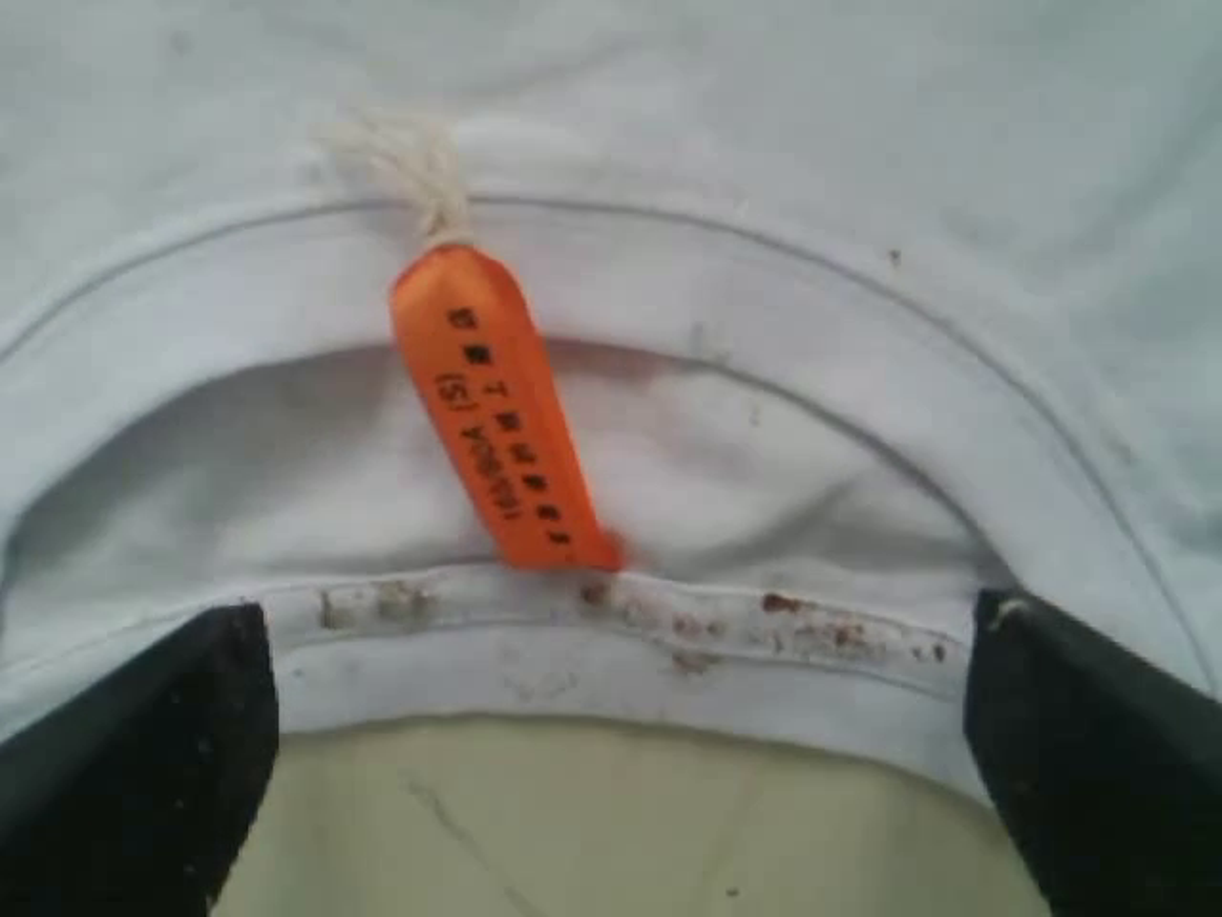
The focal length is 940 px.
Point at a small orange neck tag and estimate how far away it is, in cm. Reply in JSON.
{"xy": [487, 409], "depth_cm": 11.9}
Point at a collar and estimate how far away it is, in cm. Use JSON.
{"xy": [631, 660], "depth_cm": 14.7}
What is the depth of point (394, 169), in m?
0.13
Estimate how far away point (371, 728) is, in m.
0.16
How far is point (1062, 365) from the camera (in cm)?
12.9
